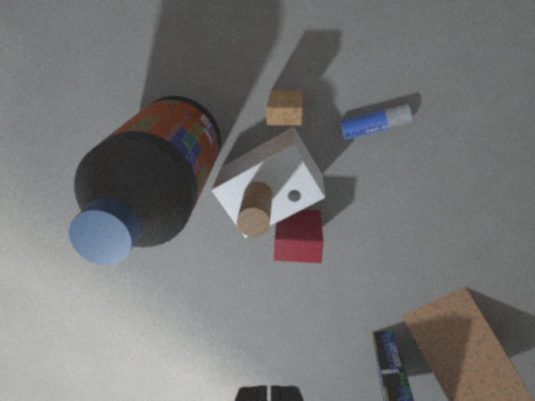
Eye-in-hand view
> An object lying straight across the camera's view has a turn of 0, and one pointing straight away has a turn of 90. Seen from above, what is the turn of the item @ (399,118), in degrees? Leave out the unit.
16
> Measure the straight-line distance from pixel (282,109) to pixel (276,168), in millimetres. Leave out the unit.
44
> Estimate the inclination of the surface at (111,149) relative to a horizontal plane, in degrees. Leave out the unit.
56
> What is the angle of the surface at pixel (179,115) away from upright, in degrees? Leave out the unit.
0
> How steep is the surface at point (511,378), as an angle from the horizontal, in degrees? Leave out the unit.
37
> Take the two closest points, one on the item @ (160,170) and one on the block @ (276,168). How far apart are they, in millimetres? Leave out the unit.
6
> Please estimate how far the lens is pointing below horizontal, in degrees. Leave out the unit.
64
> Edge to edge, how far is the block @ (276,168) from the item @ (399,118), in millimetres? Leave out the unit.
29
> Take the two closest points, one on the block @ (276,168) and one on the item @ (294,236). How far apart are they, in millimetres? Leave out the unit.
8
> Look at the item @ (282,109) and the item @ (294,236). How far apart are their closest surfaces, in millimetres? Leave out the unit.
86
